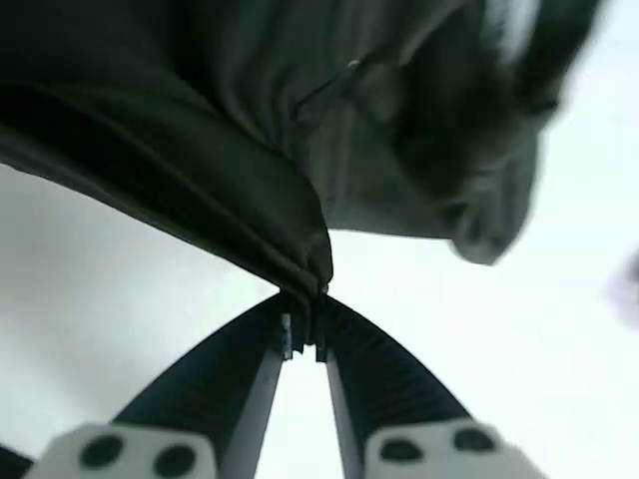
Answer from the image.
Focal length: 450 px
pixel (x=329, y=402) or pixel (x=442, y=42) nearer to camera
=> pixel (x=442, y=42)
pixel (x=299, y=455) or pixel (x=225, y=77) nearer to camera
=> pixel (x=225, y=77)
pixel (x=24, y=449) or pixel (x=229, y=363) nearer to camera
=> pixel (x=229, y=363)
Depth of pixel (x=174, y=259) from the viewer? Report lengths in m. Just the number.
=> 0.178
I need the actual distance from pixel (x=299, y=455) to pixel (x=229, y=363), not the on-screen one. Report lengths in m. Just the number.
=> 0.157
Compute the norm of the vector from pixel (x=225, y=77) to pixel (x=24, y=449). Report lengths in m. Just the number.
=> 0.241
